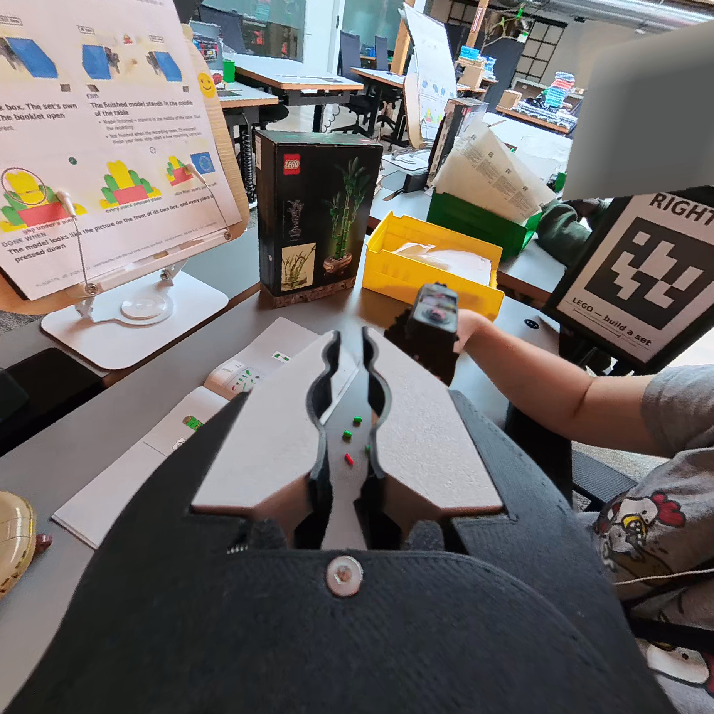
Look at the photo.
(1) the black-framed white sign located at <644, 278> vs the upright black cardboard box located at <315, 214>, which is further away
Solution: The black-framed white sign is more distant.
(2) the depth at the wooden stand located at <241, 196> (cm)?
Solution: I'd estimate 48.3 cm.
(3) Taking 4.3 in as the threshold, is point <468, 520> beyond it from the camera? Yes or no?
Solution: no
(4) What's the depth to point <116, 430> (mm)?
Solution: It's 367 mm away.
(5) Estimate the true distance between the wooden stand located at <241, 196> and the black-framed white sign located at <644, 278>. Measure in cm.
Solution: The distance is about 72.1 cm.
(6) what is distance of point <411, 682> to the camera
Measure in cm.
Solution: Roughly 4.0 cm.
